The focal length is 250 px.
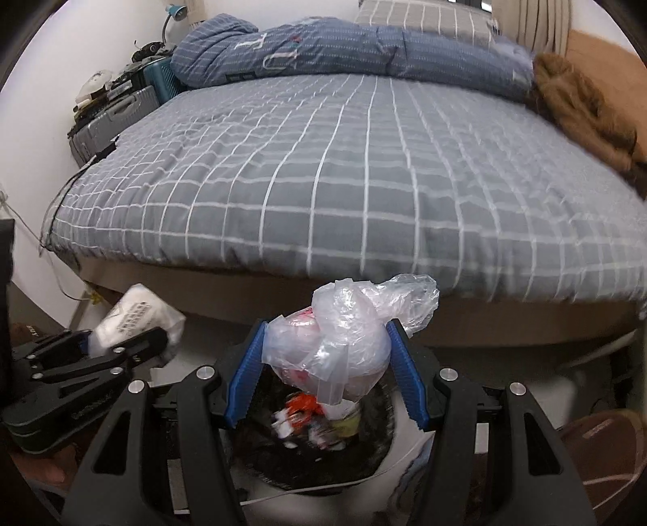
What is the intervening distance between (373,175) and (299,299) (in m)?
0.181

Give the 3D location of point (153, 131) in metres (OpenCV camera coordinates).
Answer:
(-0.491, -0.367, 0.490)

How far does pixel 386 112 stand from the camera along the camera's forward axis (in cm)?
39.2

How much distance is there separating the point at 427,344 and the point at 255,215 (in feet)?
1.118

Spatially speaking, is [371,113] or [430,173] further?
[371,113]

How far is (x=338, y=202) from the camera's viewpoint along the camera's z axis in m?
0.226

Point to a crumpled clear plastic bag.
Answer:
[343,343]

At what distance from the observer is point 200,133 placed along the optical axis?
14.93 inches

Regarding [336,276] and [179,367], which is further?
[179,367]

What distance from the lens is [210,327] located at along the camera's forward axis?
0.703 metres

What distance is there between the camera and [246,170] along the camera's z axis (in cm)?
26.8

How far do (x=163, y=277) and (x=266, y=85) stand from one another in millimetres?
730

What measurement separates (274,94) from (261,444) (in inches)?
32.60

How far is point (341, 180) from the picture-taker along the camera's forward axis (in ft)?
0.776

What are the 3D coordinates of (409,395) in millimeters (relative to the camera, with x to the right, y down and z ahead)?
(28, 47, 77)

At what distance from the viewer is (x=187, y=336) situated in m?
0.685

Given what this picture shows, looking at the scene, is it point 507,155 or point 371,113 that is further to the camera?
point 371,113

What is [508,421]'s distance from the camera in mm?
47
